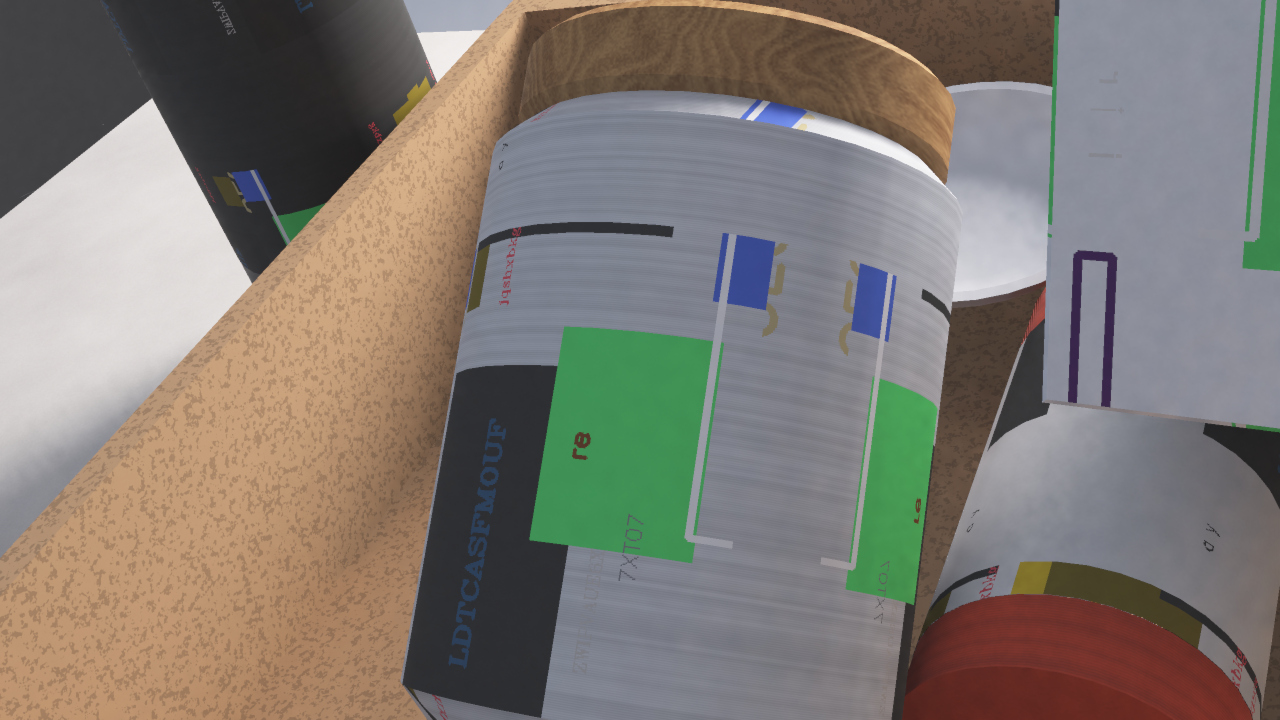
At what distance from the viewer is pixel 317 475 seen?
1.247 feet

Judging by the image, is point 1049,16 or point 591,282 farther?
point 1049,16

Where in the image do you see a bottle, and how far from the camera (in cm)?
[1104,568], 24.5 cm

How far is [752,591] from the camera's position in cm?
21.4

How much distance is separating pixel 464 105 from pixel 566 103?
0.195 meters

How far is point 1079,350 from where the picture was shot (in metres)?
0.209

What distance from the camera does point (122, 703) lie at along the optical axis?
327 millimetres

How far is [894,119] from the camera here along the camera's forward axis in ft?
0.776

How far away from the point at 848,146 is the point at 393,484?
0.702 feet

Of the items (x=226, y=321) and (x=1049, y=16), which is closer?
(x=226, y=321)

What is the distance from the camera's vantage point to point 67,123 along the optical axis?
1647 mm

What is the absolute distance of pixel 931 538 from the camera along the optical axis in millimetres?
339

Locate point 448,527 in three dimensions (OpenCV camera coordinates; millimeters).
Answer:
(-29, 26, 234)

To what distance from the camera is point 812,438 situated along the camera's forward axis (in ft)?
0.722

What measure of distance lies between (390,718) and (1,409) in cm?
24.2

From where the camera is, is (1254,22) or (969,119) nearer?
(1254,22)

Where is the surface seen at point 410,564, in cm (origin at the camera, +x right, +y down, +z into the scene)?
(-5.8, 5.1, 38.4)

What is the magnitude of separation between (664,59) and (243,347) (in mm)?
163
